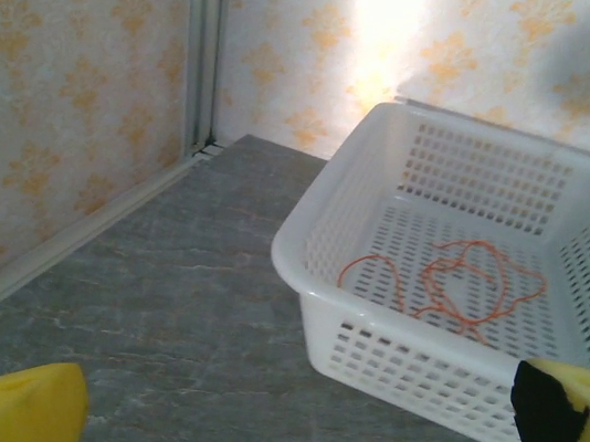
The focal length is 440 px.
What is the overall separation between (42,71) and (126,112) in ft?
0.388

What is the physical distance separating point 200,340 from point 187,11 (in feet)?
1.305

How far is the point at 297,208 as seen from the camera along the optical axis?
26.9cm

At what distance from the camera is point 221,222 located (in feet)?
1.390

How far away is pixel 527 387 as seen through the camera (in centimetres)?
8.8

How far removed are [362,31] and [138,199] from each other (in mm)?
312

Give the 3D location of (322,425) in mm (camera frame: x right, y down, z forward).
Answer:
(17, 127, 267)

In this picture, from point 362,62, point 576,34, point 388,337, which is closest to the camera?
point 388,337

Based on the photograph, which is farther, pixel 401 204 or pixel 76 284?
pixel 401 204

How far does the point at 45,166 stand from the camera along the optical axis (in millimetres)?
397

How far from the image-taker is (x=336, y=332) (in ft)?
0.793

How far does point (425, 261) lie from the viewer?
418 millimetres

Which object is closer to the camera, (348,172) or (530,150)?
(348,172)

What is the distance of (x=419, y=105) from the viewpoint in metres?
0.510

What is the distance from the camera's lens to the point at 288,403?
27.5cm

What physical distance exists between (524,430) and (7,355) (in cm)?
29.2

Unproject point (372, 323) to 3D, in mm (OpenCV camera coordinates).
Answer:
(36, 48, 203)

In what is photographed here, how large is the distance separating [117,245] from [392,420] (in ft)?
0.842

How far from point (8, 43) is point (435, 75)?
1.348 feet

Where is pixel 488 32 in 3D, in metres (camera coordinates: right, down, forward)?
(0.202, -0.196, 0.452)

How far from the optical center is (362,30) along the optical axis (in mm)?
495

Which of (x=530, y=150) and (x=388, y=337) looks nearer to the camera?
(x=388, y=337)

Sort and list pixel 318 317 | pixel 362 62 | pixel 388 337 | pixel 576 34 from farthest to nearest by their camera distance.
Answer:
pixel 362 62
pixel 576 34
pixel 318 317
pixel 388 337
